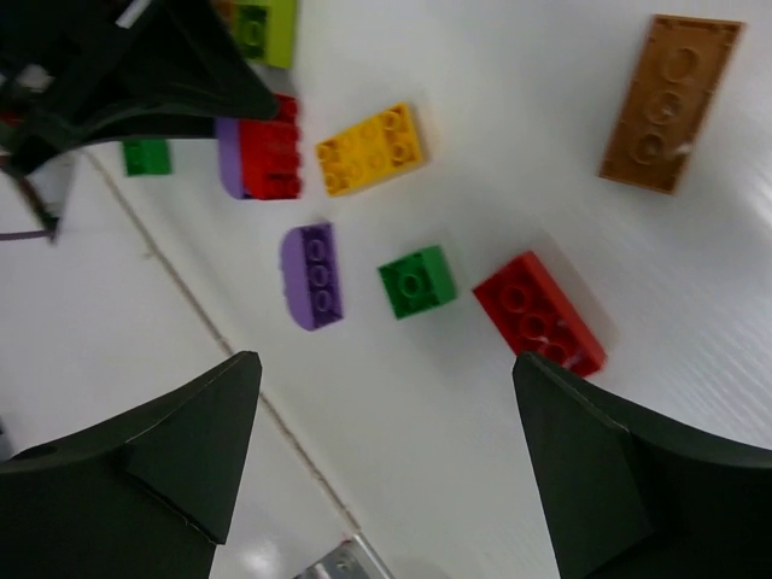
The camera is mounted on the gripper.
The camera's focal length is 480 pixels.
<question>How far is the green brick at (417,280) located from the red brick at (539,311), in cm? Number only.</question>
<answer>6.5</answer>
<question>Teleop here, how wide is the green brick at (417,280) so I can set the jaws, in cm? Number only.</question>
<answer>3.6</answer>
